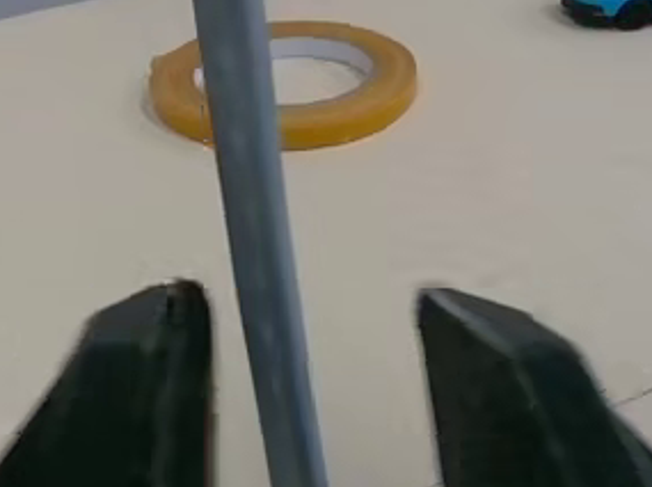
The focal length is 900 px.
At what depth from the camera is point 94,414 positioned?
0.214 ft

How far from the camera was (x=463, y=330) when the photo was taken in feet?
0.28

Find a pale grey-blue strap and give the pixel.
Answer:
(255, 115)

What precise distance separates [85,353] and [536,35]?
1.325 ft

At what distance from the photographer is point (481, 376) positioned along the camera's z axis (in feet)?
0.27

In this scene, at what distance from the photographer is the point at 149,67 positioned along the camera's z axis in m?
0.42

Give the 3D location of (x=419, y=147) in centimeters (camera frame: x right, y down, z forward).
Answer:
(3.5, -3.7, 35.7)

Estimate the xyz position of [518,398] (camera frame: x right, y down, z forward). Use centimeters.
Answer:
(1.5, 1.2, 7.4)

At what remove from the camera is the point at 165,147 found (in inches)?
14.63

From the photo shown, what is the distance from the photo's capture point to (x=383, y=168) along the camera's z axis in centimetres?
34.4

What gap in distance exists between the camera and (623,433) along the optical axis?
0.07 metres

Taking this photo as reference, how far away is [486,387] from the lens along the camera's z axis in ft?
0.26
